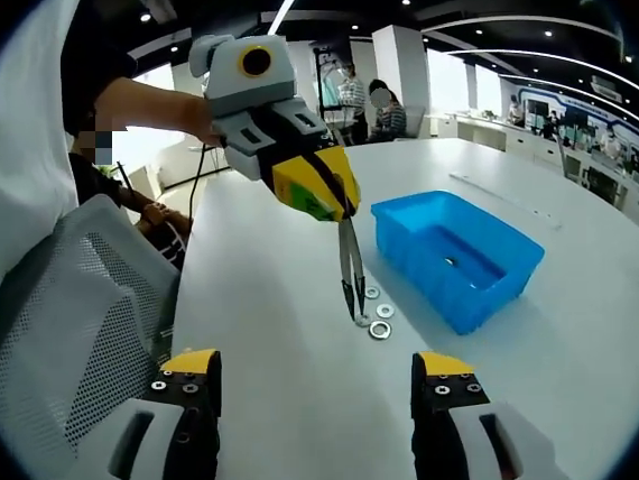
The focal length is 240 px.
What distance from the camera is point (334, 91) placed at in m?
1.721

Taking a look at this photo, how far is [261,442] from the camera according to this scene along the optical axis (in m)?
0.108

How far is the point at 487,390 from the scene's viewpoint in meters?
0.112

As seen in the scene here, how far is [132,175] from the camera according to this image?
2.853 m

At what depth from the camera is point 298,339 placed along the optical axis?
0.183m

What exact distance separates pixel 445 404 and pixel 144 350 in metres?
0.252

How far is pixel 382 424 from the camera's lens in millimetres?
113

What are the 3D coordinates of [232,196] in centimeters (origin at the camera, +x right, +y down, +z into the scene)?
(-19.8, -10.0, 51.1)

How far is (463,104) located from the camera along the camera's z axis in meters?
3.974

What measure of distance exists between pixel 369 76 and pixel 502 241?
4.795 m

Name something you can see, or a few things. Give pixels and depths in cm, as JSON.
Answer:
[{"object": "washers", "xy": [380, 329], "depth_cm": 18.1}]

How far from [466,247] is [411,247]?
0.107m

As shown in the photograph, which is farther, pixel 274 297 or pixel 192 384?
pixel 274 297

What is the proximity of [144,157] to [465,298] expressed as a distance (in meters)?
4.782

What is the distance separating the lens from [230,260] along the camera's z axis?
29.3 cm

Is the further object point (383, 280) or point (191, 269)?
point (191, 269)

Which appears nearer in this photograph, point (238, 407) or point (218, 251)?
point (238, 407)

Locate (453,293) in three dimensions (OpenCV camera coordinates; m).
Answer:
(0.104, 0.041, 0.160)
